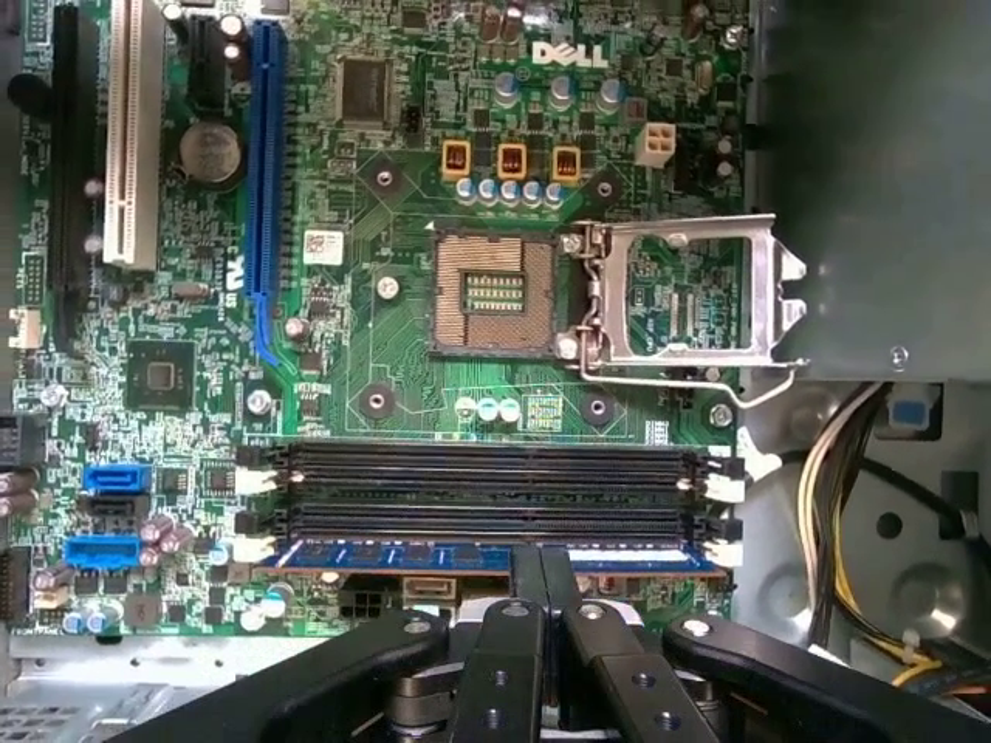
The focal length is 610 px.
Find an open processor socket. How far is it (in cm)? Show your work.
Position in the image: (497, 294)
Edges: (492, 354), (497, 236)
Size in the image = √((497 - 492)² + (354 - 236)²) = 118 px
Physical size ≈ 4.0 cm
Distance from the camera = focal length × physical size / size in the image = 610 × 4.0 / 118 = 20.7 cm
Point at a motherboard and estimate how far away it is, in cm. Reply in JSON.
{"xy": [387, 358], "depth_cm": 20.7}
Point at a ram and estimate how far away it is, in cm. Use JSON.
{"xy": [463, 556], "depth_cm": 18.6}
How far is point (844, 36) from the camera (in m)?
0.172
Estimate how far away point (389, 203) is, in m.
0.206
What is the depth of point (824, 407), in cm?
22.1
